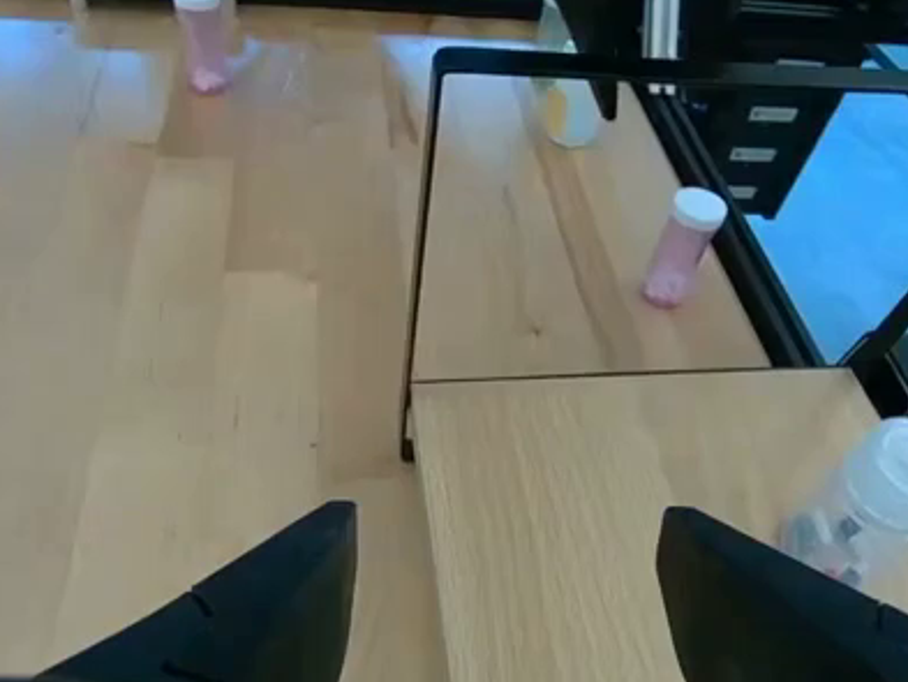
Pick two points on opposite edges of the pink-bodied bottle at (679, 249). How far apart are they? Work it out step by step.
Physical size: about 6.5 cm
Edges: (654, 304), (707, 189)
Size in pixels = sqrt((707 - 654)^2 + (304 - 189)^2) = 127 px
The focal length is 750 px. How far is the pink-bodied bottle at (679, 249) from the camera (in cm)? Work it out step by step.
Distance from the camera = focal length * physical size / size in pixels = 750 * 6.5 / 127 = 38.4 cm
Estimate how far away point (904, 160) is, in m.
2.044
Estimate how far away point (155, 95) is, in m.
0.483
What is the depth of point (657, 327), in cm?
40.1
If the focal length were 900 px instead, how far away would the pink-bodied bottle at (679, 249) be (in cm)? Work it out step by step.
Distance from the camera = focal length * physical size / size in pixels = 900 * 6.5 / 127 = 46.1 cm
